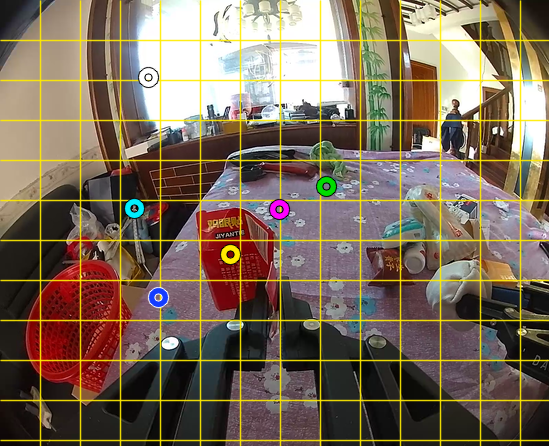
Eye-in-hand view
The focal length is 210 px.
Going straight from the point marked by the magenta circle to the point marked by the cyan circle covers 97.3 cm.
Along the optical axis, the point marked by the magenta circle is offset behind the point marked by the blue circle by 16.3 cm.
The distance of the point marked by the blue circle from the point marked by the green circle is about 38.7 cm.
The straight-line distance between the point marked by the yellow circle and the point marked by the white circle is 144.5 cm.
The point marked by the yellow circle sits 11.2 cm from the camera.
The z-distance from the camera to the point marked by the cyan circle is 97.4 cm.
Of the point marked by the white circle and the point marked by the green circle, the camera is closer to the point marked by the green circle.
